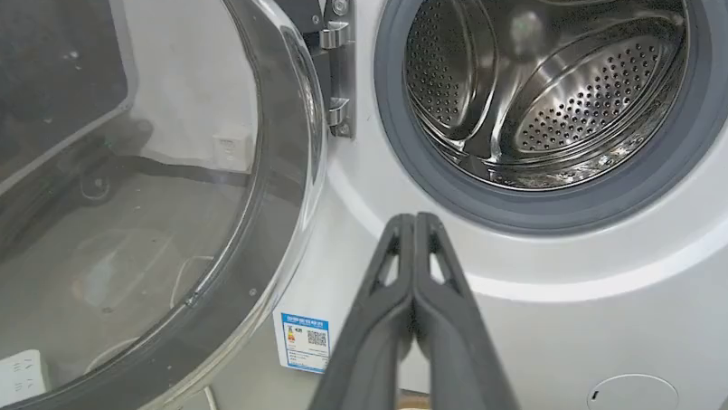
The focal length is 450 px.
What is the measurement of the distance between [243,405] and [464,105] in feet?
1.990

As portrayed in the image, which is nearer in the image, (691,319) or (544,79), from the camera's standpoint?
(691,319)

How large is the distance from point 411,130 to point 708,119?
28.2 cm

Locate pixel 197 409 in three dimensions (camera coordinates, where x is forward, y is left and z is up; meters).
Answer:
(0.652, 0.234, -0.289)

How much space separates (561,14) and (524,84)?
125mm

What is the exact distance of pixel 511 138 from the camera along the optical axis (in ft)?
2.572

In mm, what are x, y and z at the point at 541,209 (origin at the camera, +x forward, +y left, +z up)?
(467, -194, -6)

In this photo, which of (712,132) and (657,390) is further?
(657,390)

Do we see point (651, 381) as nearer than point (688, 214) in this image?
No

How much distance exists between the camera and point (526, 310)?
499 millimetres

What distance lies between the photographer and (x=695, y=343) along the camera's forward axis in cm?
45.7

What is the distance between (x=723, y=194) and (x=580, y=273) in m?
0.166

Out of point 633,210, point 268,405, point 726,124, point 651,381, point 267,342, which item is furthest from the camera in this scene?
point 267,342

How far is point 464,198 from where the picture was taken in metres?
0.481

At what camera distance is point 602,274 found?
0.464m

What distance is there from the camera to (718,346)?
45.0cm

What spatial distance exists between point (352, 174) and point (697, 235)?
374mm

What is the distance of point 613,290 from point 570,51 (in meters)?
0.419

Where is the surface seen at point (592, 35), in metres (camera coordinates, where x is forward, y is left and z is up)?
(0.658, -0.363, 0.272)

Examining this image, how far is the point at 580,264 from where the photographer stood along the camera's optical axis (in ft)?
1.538

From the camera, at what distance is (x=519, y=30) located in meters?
0.696

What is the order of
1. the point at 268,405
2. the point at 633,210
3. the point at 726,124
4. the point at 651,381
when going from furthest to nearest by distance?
the point at 268,405
the point at 651,381
the point at 633,210
the point at 726,124

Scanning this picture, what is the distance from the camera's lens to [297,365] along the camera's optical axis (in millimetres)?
662
